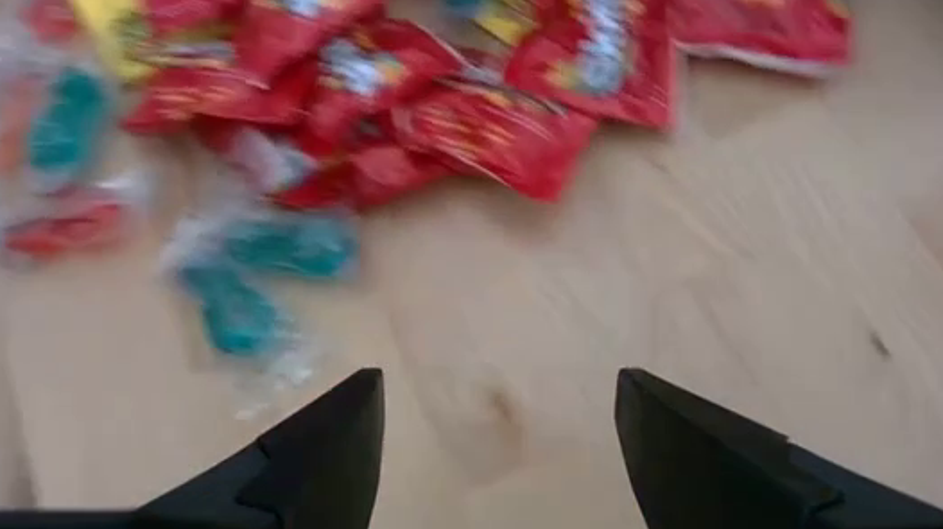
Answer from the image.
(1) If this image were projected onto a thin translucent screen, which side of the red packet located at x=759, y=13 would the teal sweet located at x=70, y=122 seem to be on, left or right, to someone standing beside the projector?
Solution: left
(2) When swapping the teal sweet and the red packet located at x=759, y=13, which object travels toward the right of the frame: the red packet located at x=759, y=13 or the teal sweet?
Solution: the teal sweet
